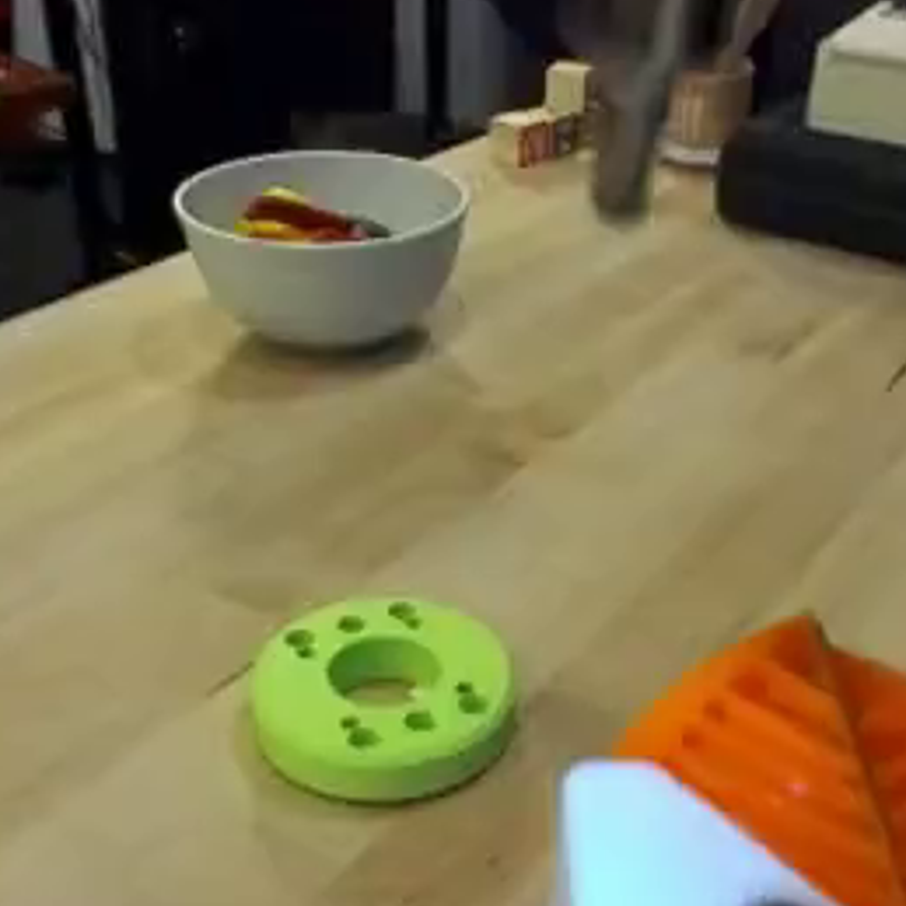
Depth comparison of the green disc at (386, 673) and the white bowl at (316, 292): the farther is the white bowl.
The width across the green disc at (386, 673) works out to 8.4 centimetres.
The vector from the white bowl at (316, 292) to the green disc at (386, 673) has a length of 25.2 centimetres.
